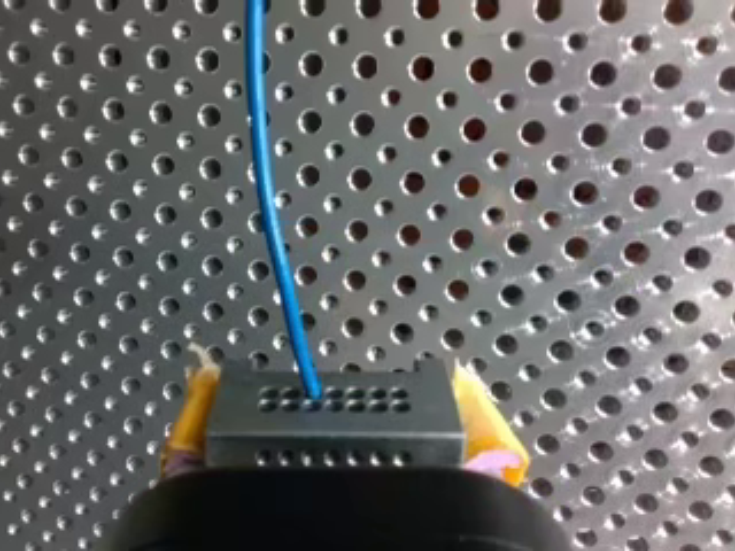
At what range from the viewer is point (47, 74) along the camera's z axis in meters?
0.273

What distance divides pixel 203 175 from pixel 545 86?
132mm

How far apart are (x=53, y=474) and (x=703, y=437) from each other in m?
0.288

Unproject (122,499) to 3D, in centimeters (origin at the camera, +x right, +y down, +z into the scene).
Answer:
(-11.8, 10.8, 32.5)

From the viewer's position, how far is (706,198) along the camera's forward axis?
0.818ft

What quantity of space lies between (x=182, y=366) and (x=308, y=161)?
0.108 metres

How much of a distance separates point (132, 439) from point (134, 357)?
42mm

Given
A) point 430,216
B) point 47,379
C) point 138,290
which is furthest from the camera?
point 47,379

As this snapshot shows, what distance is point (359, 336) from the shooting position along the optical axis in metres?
0.281

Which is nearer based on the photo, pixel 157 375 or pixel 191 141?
pixel 191 141

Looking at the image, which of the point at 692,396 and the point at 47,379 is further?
the point at 47,379

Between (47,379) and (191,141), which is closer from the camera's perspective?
(191,141)

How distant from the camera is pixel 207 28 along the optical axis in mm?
257

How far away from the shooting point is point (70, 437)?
12.60 inches

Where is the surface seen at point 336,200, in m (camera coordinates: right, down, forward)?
(-0.012, -0.029, 0.272)

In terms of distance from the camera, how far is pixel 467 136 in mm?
256

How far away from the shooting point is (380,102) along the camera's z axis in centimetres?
25.5

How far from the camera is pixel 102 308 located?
29.7cm

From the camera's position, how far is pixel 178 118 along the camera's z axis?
268 millimetres

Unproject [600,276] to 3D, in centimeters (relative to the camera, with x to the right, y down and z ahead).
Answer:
(8.6, 0.1, 26.2)

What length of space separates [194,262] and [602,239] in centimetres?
15.9

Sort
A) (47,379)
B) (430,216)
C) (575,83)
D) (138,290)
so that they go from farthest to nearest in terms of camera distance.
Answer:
1. (47,379)
2. (138,290)
3. (430,216)
4. (575,83)

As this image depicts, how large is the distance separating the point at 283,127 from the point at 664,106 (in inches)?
5.23
